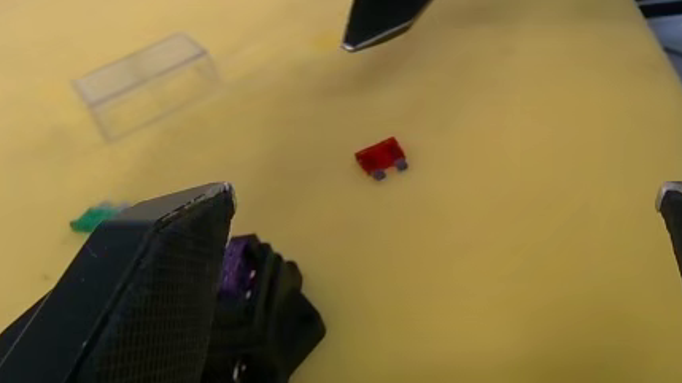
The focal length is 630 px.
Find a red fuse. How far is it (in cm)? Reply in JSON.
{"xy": [385, 154], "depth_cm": 25.8}
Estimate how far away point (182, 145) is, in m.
0.298
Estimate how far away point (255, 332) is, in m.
0.172
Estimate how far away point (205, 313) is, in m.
0.087
